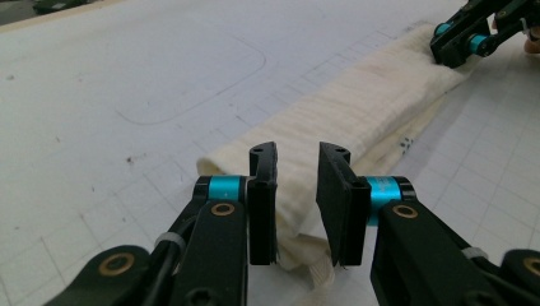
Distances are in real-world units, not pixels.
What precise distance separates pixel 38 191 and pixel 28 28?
23.5cm

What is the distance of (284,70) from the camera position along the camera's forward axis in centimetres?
25.8

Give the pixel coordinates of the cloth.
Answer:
(357, 121)

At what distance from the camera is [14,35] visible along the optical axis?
28.2 cm

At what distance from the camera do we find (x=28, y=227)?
14.7cm

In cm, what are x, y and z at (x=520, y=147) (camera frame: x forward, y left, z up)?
(20.6, -18.8, 0.4)

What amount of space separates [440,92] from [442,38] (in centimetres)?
5.5

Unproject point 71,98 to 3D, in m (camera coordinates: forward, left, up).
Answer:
(0.219, 0.158, 0.043)

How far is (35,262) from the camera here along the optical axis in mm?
136

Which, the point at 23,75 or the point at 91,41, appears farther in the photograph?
the point at 91,41

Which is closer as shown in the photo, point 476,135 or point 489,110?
point 476,135

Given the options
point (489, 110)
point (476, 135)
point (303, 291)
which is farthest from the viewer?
point (489, 110)

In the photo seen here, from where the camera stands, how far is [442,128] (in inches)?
8.49

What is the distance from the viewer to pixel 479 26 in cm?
23.2

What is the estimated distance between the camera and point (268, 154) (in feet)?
0.297

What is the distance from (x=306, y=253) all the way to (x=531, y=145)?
0.670 ft

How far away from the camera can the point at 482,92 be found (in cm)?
25.1

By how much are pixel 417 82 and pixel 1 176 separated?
0.295 m
